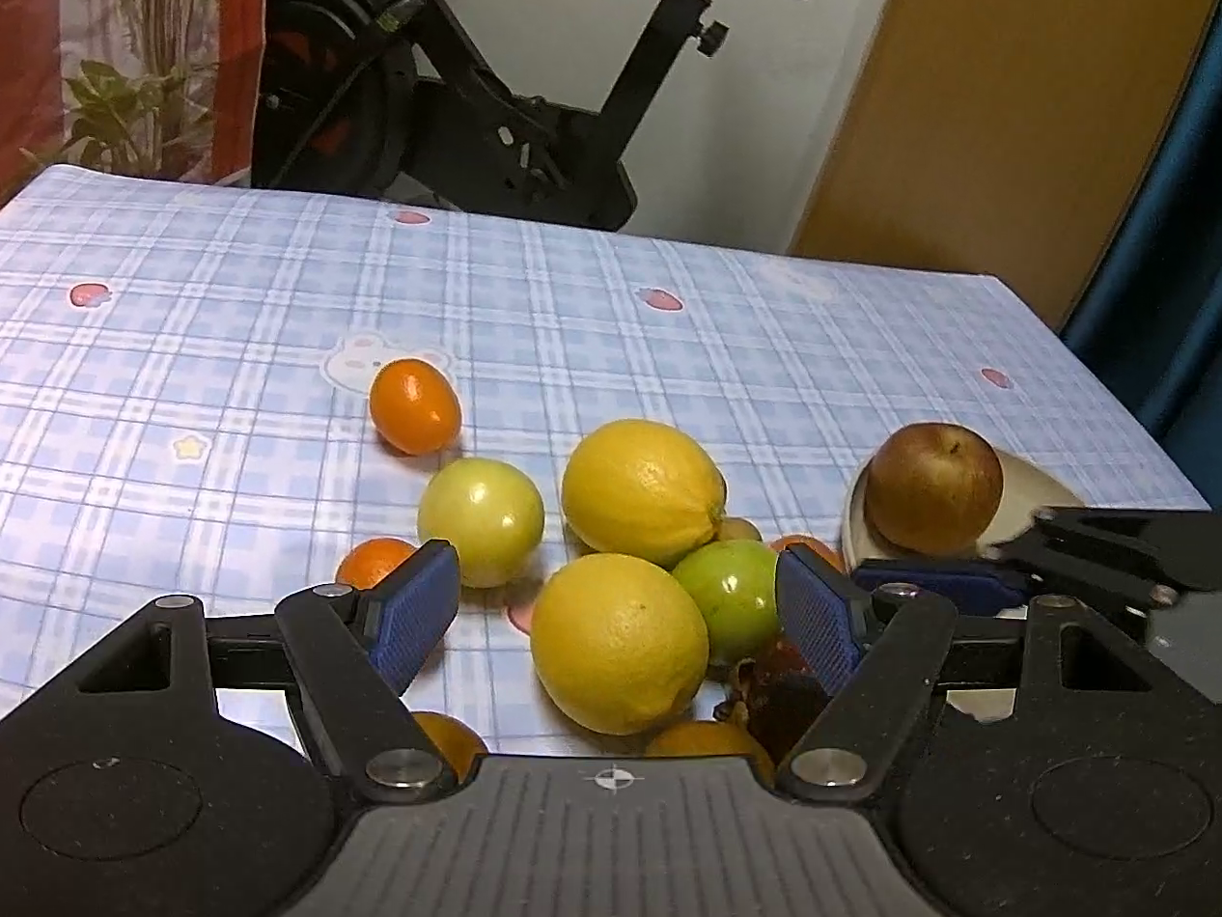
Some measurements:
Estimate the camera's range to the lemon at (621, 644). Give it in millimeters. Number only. 199
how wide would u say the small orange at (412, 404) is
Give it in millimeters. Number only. 36
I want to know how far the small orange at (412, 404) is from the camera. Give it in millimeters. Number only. 287
